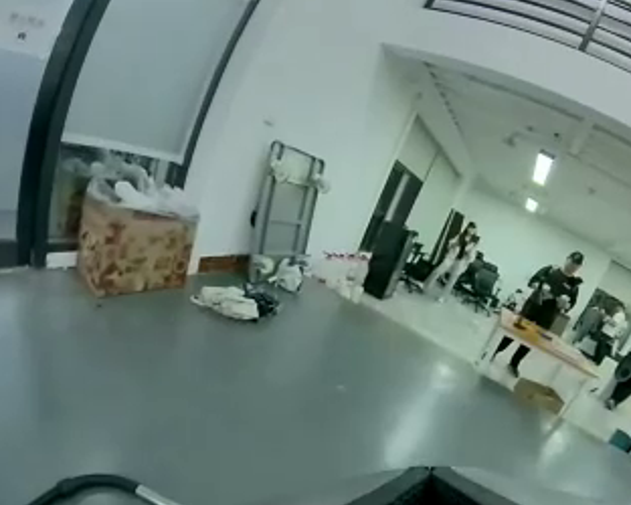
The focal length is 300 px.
I need to know if pixel (197, 219) is closer than 0.95 metres to the camera. Yes or no?
Answer: no
Out of pixel (274, 142) and pixel (166, 493), which one is the farther away? Answer in a sentence.
Answer: Between pixel (166, 493) and pixel (274, 142), the one that lies farther from the camera is pixel (274, 142).
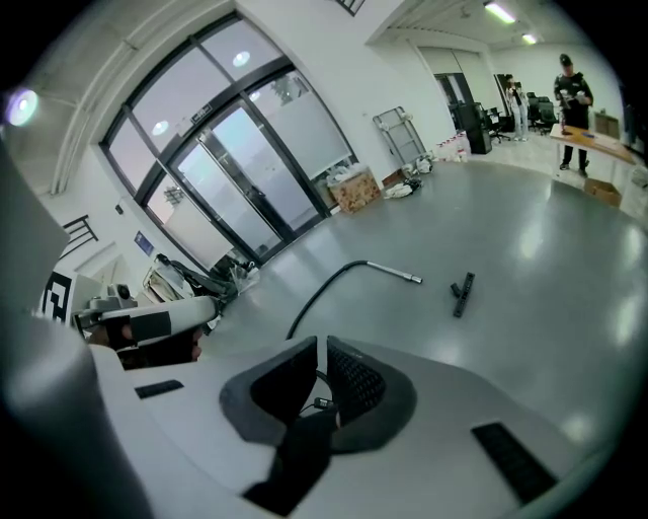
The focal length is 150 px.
I need to know if pixel (453, 319) is closer than 1 metre to the camera. Yes or no?
Answer: yes
Out of pixel (433, 299) and pixel (422, 339), which one is the farther away? Answer in a sentence.
Answer: Between pixel (422, 339) and pixel (433, 299), the one that lies farther from the camera is pixel (433, 299).
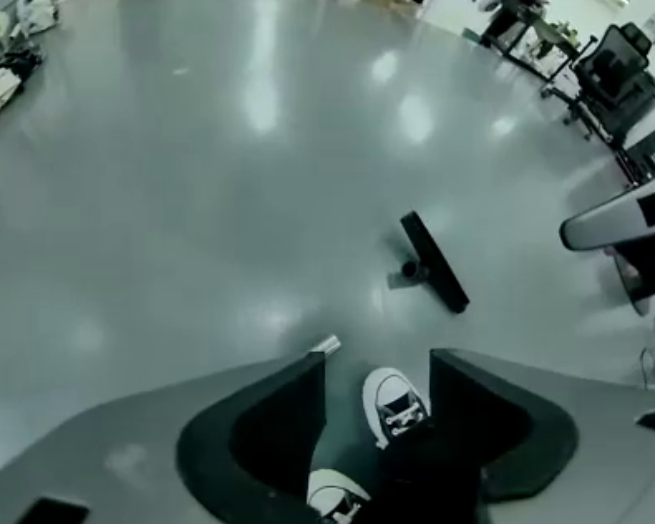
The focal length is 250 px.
I need to know if pixel (377, 373) is closer than 0.19 metres to the camera. Yes or no?
Answer: no
Out of pixel (294, 113) and pixel (302, 38), which one is the farther away? Answer in a sentence.
Answer: Between pixel (302, 38) and pixel (294, 113), the one that lies farther from the camera is pixel (302, 38).
